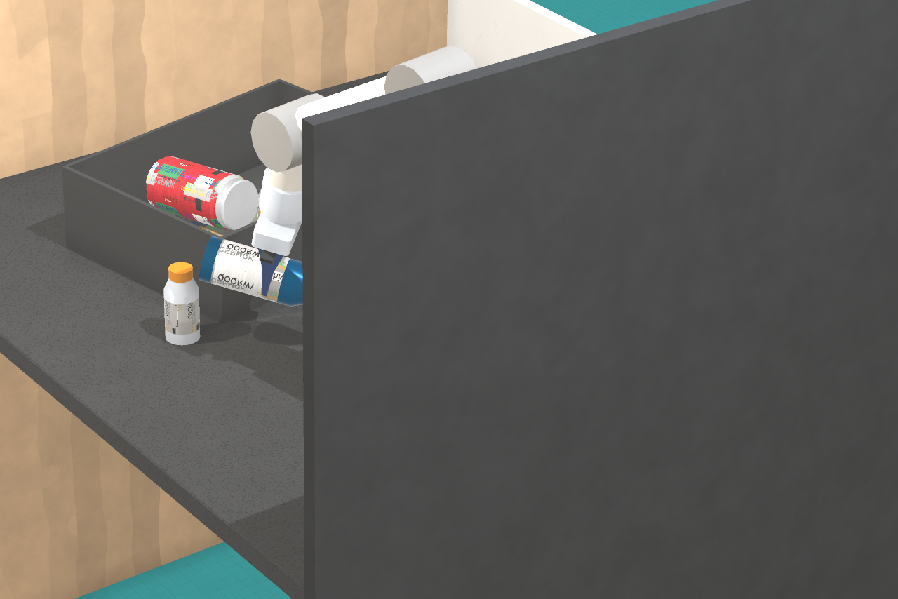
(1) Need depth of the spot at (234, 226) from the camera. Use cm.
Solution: 332 cm.
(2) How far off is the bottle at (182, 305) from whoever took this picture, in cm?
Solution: I'd estimate 323 cm.
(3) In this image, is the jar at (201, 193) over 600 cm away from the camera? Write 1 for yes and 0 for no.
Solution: 0
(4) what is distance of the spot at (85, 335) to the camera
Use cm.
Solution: Around 327 cm.
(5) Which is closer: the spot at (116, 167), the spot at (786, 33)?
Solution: That would be the spot at (786, 33).
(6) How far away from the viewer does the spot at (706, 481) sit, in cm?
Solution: The depth is 309 cm.
